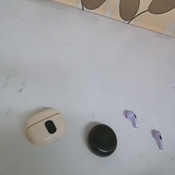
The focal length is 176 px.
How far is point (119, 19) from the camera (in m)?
0.575
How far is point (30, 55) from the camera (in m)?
0.334
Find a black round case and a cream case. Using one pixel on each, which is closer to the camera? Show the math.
Black round case: pixel (101, 136), depth ~ 27.7 cm
Cream case: pixel (45, 126), depth ~ 24.5 cm
Depths: 24.5 < 27.7
Answer: cream case
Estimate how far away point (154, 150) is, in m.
0.326
